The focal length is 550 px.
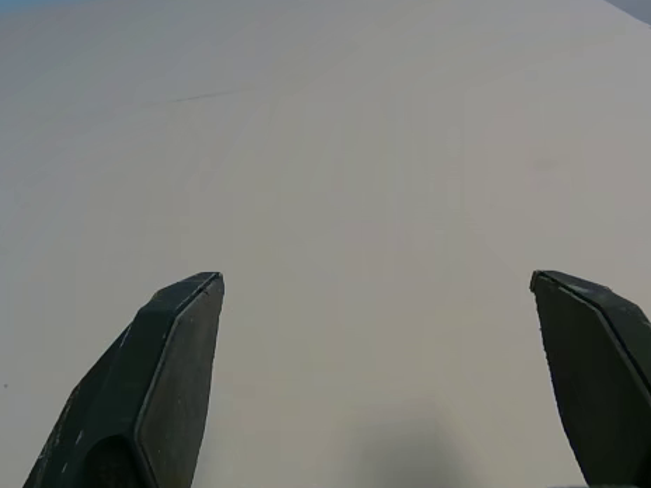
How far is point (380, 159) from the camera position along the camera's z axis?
1.033 ft

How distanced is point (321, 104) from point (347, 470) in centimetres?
29.3

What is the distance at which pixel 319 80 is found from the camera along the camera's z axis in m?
0.44

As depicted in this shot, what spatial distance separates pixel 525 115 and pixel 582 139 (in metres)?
0.04

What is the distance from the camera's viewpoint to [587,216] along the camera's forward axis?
238 millimetres

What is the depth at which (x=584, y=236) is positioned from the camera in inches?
8.93

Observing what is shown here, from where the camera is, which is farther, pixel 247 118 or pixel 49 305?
pixel 247 118

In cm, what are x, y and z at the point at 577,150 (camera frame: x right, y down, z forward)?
(13.1, -4.9, 28.6)

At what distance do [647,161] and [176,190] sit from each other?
251 mm

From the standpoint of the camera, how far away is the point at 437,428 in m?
0.16

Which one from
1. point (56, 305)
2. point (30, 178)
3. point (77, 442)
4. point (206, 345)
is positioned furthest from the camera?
point (30, 178)

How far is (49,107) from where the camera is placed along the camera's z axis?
0.50 metres

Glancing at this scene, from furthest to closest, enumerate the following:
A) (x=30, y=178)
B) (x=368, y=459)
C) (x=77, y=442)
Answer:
(x=30, y=178), (x=368, y=459), (x=77, y=442)

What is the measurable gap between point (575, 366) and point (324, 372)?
0.324ft

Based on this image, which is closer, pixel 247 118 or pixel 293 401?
pixel 293 401

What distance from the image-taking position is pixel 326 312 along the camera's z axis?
0.21m

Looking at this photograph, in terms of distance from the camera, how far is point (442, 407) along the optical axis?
0.17m

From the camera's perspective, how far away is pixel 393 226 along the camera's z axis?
10.07 inches

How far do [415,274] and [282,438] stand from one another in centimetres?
8.9

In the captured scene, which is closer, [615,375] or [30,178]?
[615,375]

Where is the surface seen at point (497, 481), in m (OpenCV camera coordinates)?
(0.046, 0.064, 0.146)

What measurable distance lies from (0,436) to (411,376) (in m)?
0.14

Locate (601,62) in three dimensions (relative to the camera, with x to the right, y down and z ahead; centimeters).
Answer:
(19.0, -12.5, 37.9)
